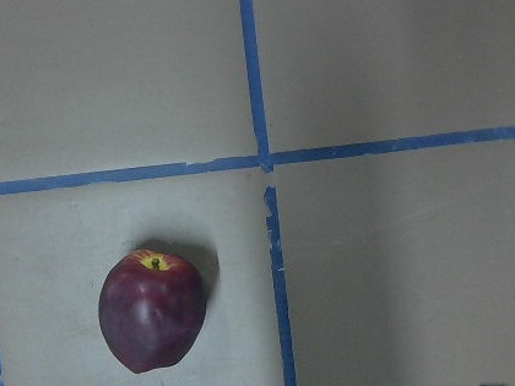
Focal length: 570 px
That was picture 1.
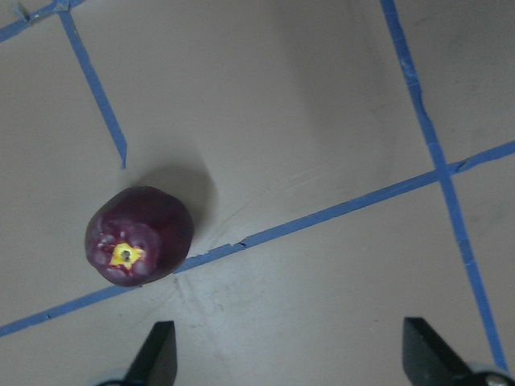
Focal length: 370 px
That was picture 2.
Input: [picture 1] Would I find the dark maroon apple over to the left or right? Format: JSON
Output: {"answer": "left"}
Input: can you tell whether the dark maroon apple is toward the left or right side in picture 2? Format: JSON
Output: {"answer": "left"}
